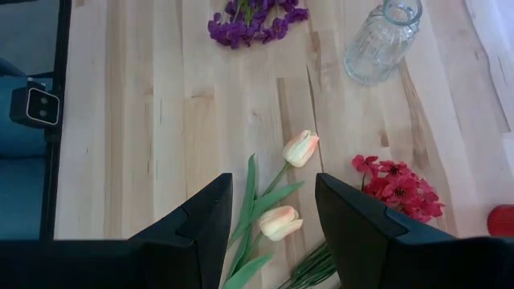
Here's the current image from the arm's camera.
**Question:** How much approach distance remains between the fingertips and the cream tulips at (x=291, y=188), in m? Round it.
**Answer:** 0.18 m

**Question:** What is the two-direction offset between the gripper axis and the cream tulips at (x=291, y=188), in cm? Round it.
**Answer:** right: 3 cm, then down: 11 cm

